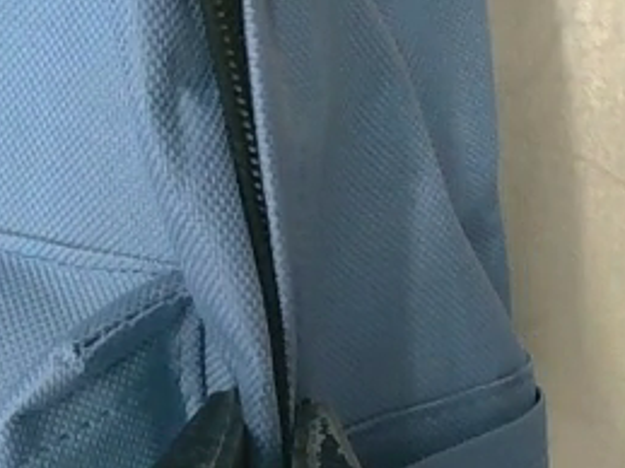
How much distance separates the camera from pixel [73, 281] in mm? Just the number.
149
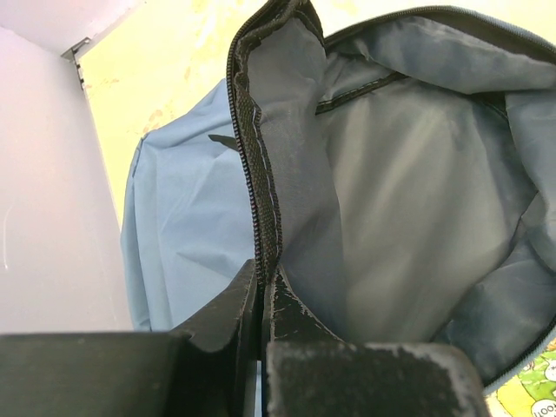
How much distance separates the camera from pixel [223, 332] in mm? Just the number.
73
